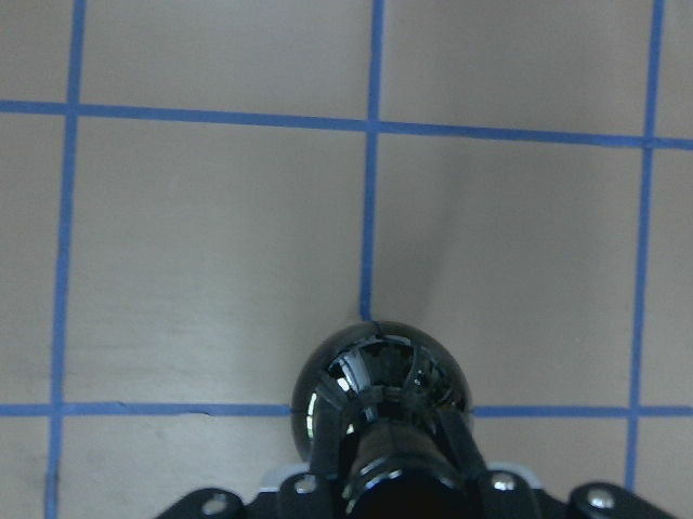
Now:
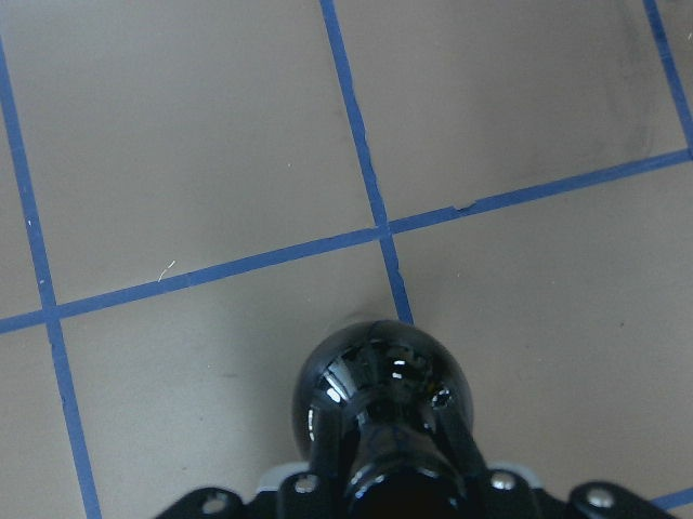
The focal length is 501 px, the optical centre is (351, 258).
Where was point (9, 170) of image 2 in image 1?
[355, 281]
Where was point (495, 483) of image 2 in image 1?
on the gripper
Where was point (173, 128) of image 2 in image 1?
[495, 283]
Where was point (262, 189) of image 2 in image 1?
[552, 353]
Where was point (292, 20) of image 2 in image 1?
[613, 218]
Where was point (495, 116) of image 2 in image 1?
out of view
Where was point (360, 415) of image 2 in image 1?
moved
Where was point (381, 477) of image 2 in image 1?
moved
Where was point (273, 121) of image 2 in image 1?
[575, 299]
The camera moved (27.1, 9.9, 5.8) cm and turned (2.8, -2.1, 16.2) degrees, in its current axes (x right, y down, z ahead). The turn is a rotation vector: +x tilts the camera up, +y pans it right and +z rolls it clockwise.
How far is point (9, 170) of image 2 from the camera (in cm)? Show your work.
In image 1: (355, 281)
Lens distortion: small
Without the rotation = (355, 281) rotated by (-2.8, 2.1, -16.2) degrees = (383, 301)
Parallax in x = 383 − 9 = 374 px
Pixels from centre = 383 − 351 = 32 px
Depth = (focal length × move right − pixels from centre × move ahead) ÷ parallax = (501 × 27.1 − 32 × 5.8) ÷ 374 = (13577.1 − 185.6) ÷ 374 = 13391.5 ÷ 374 = 35.8 cm
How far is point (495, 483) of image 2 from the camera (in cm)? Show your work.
In image 1: it moves with the camera, so can't triangulate
Depth ≈ 11.2 cm
